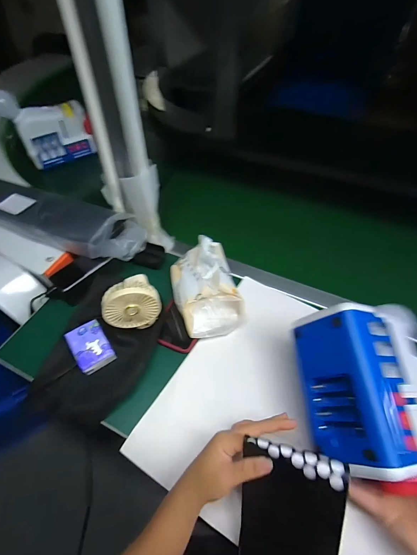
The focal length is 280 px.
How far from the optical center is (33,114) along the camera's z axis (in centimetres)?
78.9

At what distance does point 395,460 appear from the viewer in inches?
10.18

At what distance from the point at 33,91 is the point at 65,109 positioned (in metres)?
0.930

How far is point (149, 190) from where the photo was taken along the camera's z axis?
1.734 ft

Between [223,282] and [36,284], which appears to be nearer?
[223,282]

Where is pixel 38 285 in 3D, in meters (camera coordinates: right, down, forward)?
(-0.352, 0.018, 0.558)

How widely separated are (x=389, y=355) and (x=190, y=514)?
0.307 meters

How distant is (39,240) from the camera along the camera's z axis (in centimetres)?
55.1

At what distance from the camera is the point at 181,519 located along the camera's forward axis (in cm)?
31.0

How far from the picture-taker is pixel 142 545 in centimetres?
29.0

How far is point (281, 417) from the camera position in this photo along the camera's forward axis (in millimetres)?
343

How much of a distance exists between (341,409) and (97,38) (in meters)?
0.543

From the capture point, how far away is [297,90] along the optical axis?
5.331 feet

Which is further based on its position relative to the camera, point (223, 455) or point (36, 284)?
point (36, 284)

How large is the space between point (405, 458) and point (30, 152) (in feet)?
3.404

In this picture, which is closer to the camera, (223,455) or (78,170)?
(223,455)

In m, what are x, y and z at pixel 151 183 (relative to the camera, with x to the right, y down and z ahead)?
(-0.107, -0.173, 0.523)

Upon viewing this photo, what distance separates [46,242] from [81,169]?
446 millimetres

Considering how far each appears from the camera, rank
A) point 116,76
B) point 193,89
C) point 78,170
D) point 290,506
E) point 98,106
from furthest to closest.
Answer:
point 193,89
point 78,170
point 98,106
point 116,76
point 290,506

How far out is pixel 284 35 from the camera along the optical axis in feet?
4.977

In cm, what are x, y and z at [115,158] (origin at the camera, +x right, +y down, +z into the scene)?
(-16.6, -20.9, 49.8)

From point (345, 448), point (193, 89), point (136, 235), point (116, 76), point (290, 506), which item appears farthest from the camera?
point (193, 89)

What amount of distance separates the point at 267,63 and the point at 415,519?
1927 millimetres
